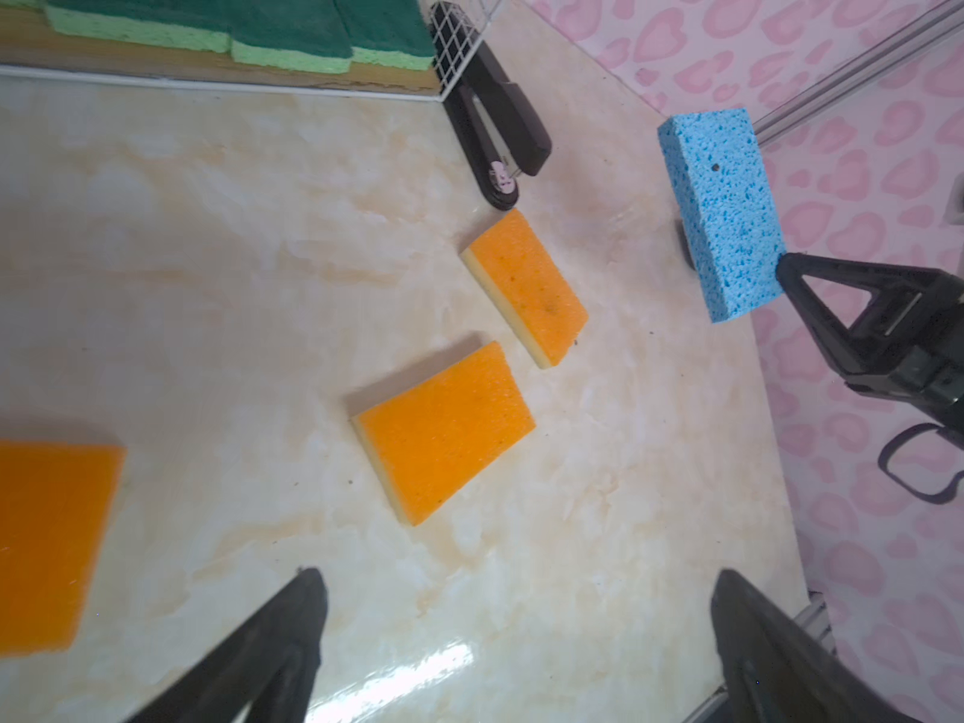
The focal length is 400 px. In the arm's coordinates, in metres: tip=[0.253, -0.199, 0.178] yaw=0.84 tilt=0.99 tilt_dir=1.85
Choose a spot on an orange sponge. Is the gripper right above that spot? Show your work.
Orange sponge: pixel (447, 425)
Where the gripper would land: (310, 545)
Offset right in the picture: about 0.069 m
Offset up in the picture: about 0.066 m
Picture right, in the arm's axes = (cos(yaw), sin(yaw)) = (cos(0.84), sin(0.84)) = (0.667, 0.745)
Picture up, in the arm's axes = (-sin(yaw), cos(yaw)) = (-0.745, 0.667)
Move = offset right * picture right + offset up * picture up = 0.069 * (0.667, 0.745) + 0.066 * (-0.745, 0.667) = (-0.003, 0.095) m
Goal = tip + move = (0.253, -0.199) + (-0.003, 0.095) = (0.250, -0.104) m
Distance to move = sqrt((-0.003)^2 + 0.095^2) = 0.095 m
Lined up (within 0.02 m)? 0.095 >= 0.02, so no
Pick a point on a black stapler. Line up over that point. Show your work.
Black stapler: pixel (484, 86)
Where the gripper would land: (310, 545)
Offset right in the picture: about 0.070 m
Offset up in the picture: about 0.315 m
Picture right, in the arm's axes = (cos(yaw), sin(yaw)) = (cos(0.84), sin(0.84)) = (0.667, 0.745)
Picture up, in the arm's axes = (-sin(yaw), cos(yaw)) = (-0.745, 0.667)
Move = offset right * picture right + offset up * picture up = 0.070 * (0.667, 0.745) + 0.315 * (-0.745, 0.667) = (-0.188, 0.262) m
Goal = tip + move = (0.253, -0.199) + (-0.188, 0.262) = (0.065, 0.063) m
Distance to move = sqrt((-0.188)^2 + 0.262^2) = 0.322 m
Lined up already (within 0.02 m)? 0.322 >= 0.02, so no
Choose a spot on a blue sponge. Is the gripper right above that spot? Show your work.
Blue sponge: pixel (708, 144)
Where the gripper would land: (310, 545)
Offset right in the picture: about 0.153 m
Offset up in the picture: about 0.217 m
Picture right, in the arm's axes = (cos(yaw), sin(yaw)) = (cos(0.84), sin(0.84)) = (0.667, 0.745)
Picture up, in the arm's axes = (-sin(yaw), cos(yaw)) = (-0.745, 0.667)
Move = offset right * picture right + offset up * picture up = 0.153 * (0.667, 0.745) + 0.217 * (-0.745, 0.667) = (-0.060, 0.259) m
Goal = tip + move = (0.253, -0.199) + (-0.060, 0.259) = (0.193, 0.060) m
Distance to move = sqrt((-0.060)^2 + 0.259^2) = 0.266 m
Lined up (within 0.02 m)? 0.266 >= 0.02, so no
